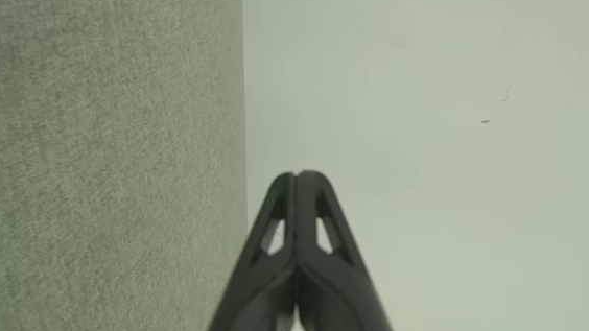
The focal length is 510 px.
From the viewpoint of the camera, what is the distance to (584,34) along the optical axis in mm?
349

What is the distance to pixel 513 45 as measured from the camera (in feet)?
1.203

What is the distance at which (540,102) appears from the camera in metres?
0.374

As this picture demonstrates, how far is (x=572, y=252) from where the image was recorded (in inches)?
15.75

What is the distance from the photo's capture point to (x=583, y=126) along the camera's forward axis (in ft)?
1.214

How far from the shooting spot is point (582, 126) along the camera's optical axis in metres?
0.370

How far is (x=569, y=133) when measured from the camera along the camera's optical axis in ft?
1.221

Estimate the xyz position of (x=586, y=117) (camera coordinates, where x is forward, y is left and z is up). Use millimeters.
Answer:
(368, -211, 35)

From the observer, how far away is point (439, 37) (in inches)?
14.99

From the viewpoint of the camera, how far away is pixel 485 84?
0.386 metres
